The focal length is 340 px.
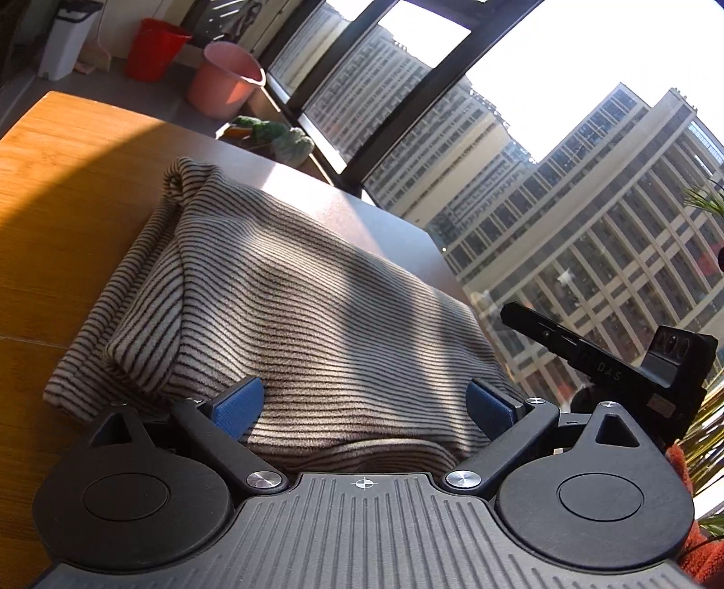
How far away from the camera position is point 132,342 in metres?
0.099

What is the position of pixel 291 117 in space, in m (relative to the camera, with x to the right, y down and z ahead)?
(-0.368, -0.951, 1.535)

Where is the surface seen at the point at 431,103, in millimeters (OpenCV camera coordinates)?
(275, -782, 1150)

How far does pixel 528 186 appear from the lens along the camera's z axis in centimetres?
100.1

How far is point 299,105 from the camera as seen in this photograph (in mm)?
1606

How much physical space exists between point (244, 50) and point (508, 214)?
69.03 inches

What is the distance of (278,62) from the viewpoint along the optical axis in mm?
1789

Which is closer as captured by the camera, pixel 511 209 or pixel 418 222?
pixel 511 209

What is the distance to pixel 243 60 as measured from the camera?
151.9 centimetres

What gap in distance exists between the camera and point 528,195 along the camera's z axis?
1004mm

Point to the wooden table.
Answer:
[54, 190]

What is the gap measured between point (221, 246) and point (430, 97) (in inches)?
51.49

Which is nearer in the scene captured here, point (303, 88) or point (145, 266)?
point (145, 266)

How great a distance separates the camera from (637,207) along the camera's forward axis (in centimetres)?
77.9

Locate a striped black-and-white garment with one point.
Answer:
(290, 308)

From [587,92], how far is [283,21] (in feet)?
6.203

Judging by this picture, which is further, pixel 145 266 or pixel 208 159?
pixel 208 159

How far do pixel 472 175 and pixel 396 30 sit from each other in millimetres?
904

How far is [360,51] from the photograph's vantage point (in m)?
1.374
